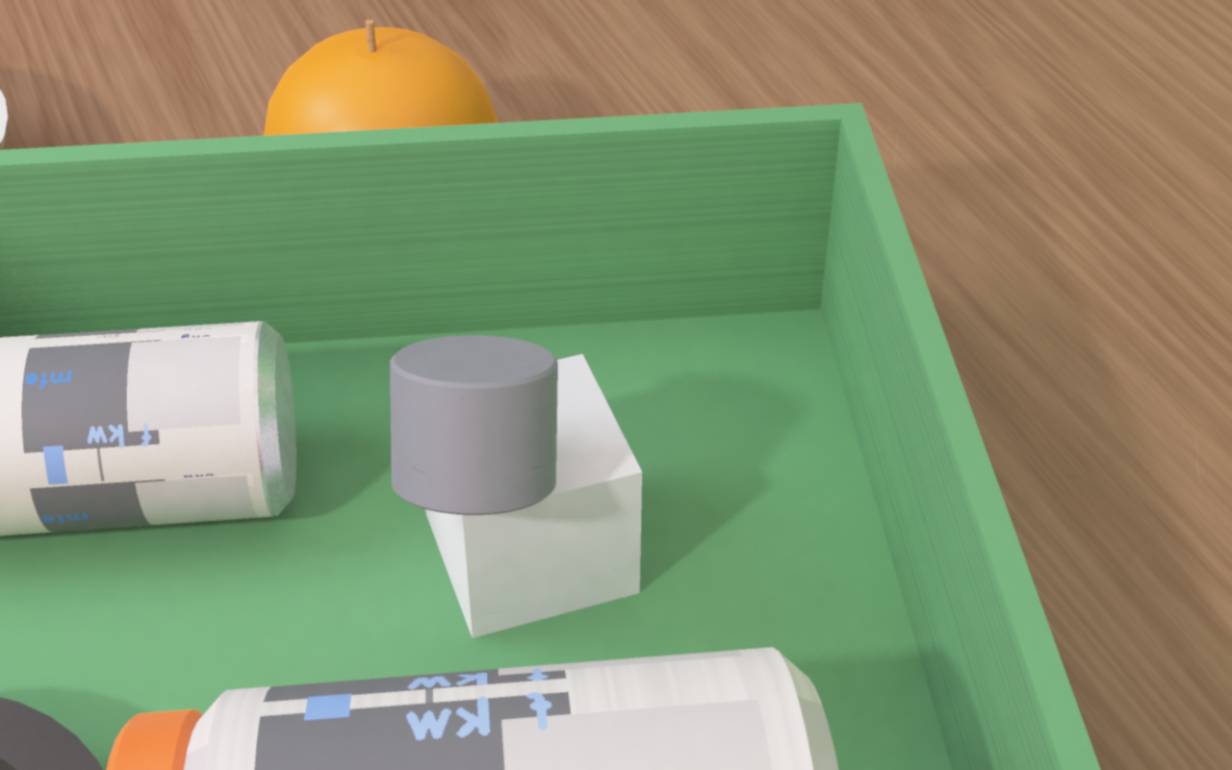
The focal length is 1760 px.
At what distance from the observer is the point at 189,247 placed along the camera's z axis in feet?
1.68

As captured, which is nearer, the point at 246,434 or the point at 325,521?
the point at 246,434

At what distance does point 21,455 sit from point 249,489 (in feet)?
0.19

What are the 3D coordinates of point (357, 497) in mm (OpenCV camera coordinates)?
(-73, 32, 494)

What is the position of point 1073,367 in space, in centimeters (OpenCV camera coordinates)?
(14.0, -0.5, 53.9)

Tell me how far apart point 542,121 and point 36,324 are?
165mm

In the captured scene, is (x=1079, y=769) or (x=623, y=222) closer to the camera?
(x=1079, y=769)

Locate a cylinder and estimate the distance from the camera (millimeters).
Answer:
(474, 423), 397 millimeters

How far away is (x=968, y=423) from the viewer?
413mm

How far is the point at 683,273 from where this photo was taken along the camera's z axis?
538 mm

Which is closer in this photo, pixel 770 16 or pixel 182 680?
pixel 182 680

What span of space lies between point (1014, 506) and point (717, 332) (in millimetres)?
108

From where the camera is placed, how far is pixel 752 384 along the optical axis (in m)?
0.53

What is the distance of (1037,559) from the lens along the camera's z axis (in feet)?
1.58

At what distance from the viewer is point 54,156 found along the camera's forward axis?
0.49 meters

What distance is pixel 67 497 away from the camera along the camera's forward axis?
1.490 feet

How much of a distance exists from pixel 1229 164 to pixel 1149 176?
31 mm

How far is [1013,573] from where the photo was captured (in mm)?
379
